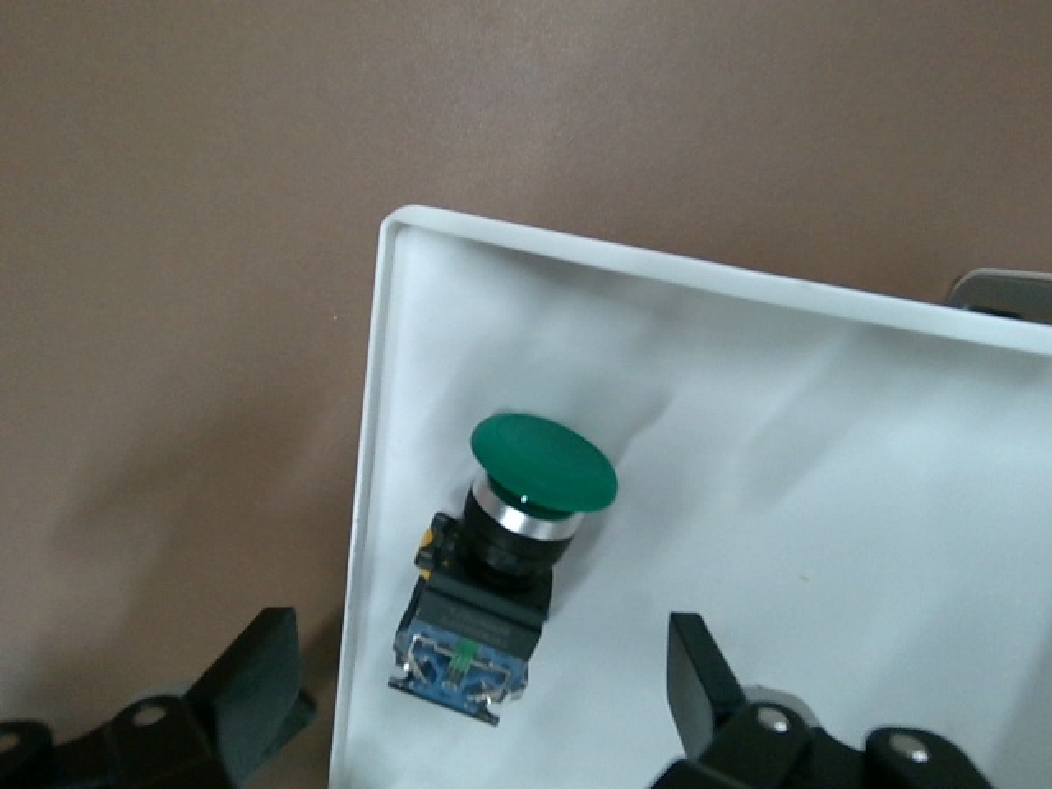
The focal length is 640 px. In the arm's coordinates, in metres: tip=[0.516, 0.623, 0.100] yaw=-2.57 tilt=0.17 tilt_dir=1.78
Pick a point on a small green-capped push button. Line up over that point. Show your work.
Small green-capped push button: pixel (546, 469)
Going straight down, the gripper lands at: (498, 573)
Gap right in the picture ≈ 0.015 m
Gap up in the picture ≈ 0.032 m
Picture right, in the arm's axes = (cos(yaw), sin(yaw)) = (cos(-2.57), sin(-2.57)) = (-0.841, -0.541)
Picture up, in the arm's axes = (-sin(yaw), cos(yaw)) = (0.541, -0.841)
Move = gap right · picture right + gap up · picture up = 0.015 · (-0.841, -0.541) + 0.032 · (0.541, -0.841) = (0.005, -0.035) m
Target = tip + move = (0.516, 0.623) + (0.005, -0.035) = (0.521, 0.588) m
Distance to move = √(0.005² + (-0.035)²) = 0.035 m
Lined up before the move (within 0.02 m)? 0.035 ≥ 0.02, so no
